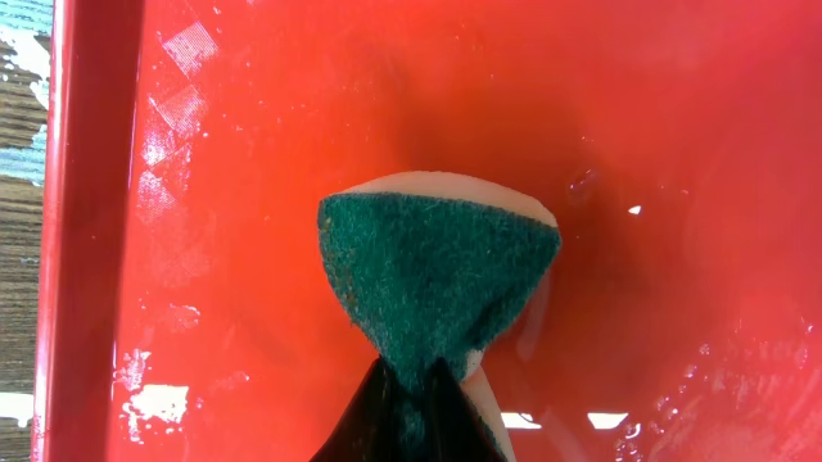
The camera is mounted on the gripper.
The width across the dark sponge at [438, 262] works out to 4.1 cm.
